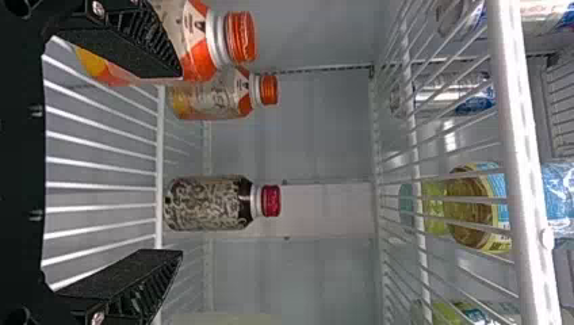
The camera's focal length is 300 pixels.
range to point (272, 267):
48.9 centimetres
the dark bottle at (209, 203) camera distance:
32.1 centimetres
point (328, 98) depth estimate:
50.5 centimetres
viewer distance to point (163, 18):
20.3 centimetres
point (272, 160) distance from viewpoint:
50.8 centimetres
